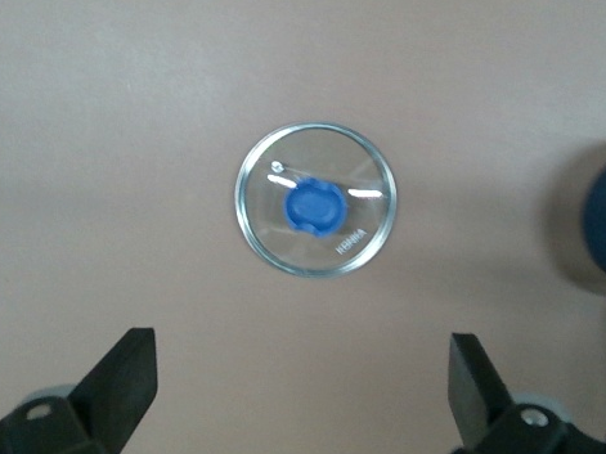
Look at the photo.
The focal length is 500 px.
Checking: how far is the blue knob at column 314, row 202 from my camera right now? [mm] 478 millimetres
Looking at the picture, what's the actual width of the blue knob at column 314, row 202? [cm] 6.1 centimetres
